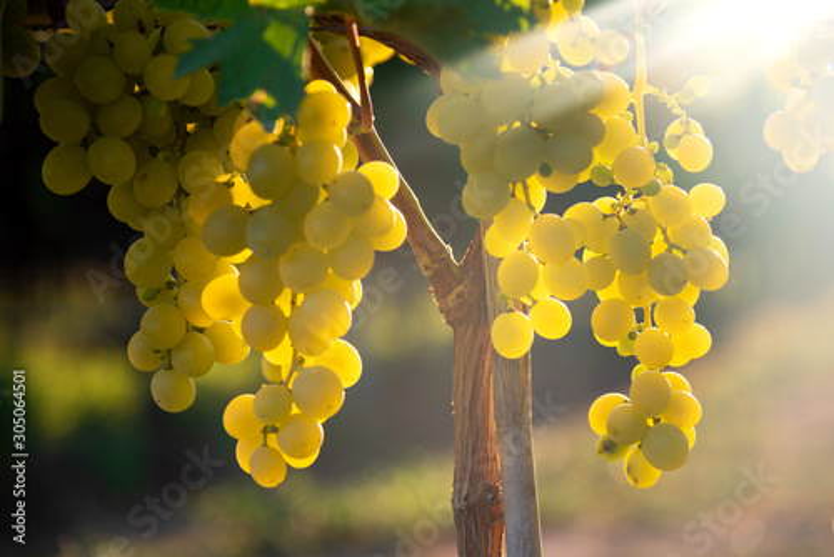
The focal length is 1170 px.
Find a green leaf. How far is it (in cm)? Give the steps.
Position in the image: (256, 59)
Opposite edges: (179, 65), (302, 55)
Size in pixels = √((302 − 179)² + (65 − 55)²) = 123 px
Real size ≈ 3.6 cm
Depth = focal length × real size / size in pixels = 1170 × 3.6 / 123 = 34.2 cm
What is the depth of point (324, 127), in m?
0.38
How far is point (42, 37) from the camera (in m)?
0.43
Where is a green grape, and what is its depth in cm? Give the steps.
Position in the image: (269, 232)
Opposite edges: (266, 205), (272, 259)
Size in pixels = √((272 − 266)² + (259 − 205)²) = 54 px
Real size ≈ 1.8 cm
Depth = focal length × real size / size in pixels = 1170 × 1.8 / 54 = 39.0 cm
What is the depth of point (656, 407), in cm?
44.2
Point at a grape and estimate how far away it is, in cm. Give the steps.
Position in the image: (519, 154)
Opposite edges: (507, 179), (531, 127)
Size in pixels = √((531 − 507)² + (179 − 127)²) = 57 px
Real size ≈ 1.9 cm
Depth = focal length × real size / size in pixels = 1170 × 1.9 / 57 = 39.0 cm
